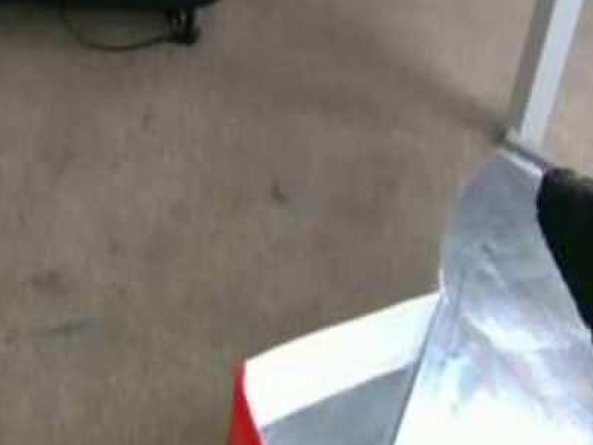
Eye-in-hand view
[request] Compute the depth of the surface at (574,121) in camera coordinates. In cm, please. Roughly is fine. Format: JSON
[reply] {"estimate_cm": 97}
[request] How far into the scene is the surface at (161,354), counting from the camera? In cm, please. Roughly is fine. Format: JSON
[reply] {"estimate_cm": 65}
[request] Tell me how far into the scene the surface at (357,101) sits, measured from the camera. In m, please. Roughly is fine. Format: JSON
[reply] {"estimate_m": 0.96}
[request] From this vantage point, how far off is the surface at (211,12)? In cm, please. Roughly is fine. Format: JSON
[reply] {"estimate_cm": 106}
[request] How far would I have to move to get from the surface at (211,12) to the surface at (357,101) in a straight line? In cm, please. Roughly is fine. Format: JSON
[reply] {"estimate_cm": 26}
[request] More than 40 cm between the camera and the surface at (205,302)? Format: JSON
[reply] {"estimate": true}
